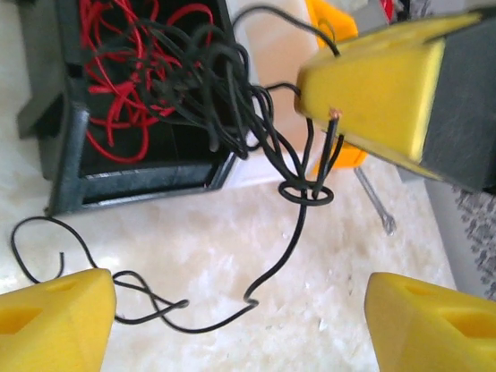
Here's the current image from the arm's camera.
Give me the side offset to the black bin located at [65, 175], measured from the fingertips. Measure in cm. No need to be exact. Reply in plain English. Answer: I'd say 8 cm left.
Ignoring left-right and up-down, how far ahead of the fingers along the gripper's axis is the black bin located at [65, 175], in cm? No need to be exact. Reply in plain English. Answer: 7 cm more.
